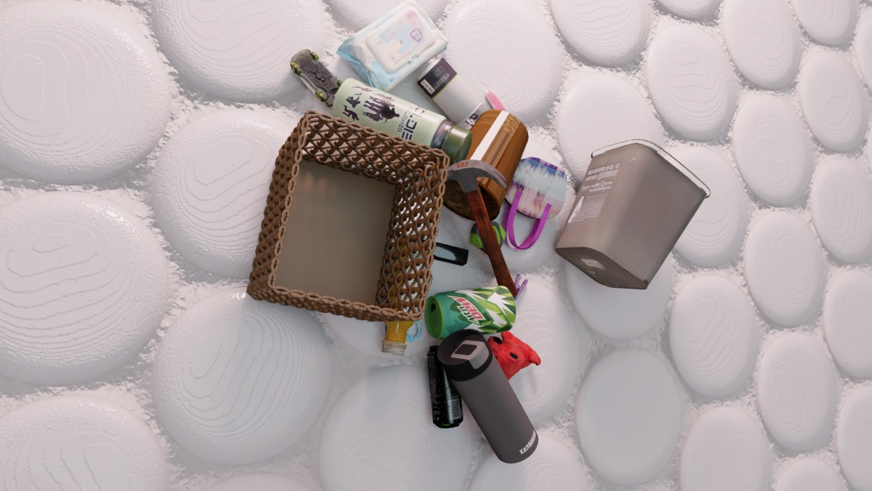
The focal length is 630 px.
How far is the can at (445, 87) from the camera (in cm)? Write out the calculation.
Edges: (425, 64), (474, 120)
Actual size: about 13.4 cm
Size in pixels = sqrt((474 - 425)^2 + (120 - 64)^2) = 74 px
Distance = focal length * actual size / size in pixels = 630 * 13.4 / 74 = 114.1 cm
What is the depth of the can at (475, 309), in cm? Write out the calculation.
Edges: (424, 317), (516, 307)
Actual size: about 16.2 cm
Size in pixels = sqrt((516 - 424)^2 + (317 - 307)^2) = 93 px
Distance = focal length * actual size / size in pixels = 630 * 16.2 / 93 = 109.7 cm
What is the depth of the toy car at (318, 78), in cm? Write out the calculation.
Edges: (294, 54), (334, 98)
Actual size: about 10.0 cm
Size in pixels = sqrt((334 - 294)^2 + (98 - 54)^2) = 59 px
Distance = focal length * actual size / size in pixels = 630 * 10.0 / 59 = 106.8 cm
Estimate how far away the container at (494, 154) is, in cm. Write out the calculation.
Edges: (506, 111), (463, 218)
Actual size: about 20.5 cm
Size in pixels = sqrt((506 - 463)^2 + (218 - 111)^2) = 115 px
Distance = focal length * actual size / size in pixels = 630 * 20.5 / 115 = 112.3 cm
